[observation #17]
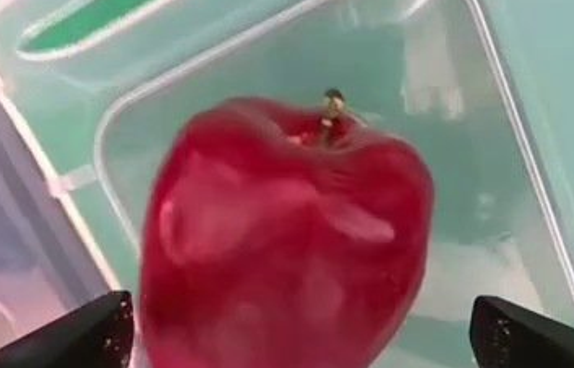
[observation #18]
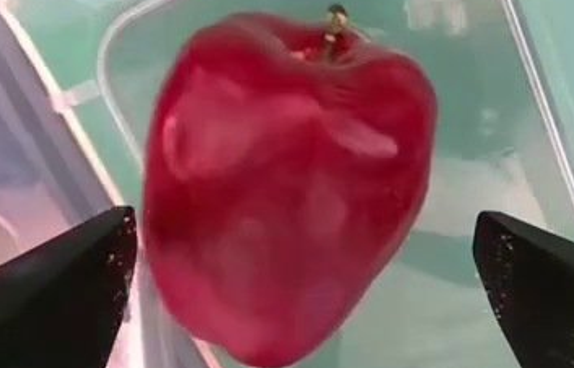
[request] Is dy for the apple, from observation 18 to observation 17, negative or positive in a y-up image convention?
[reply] negative
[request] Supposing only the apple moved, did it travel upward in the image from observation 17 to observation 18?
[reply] yes
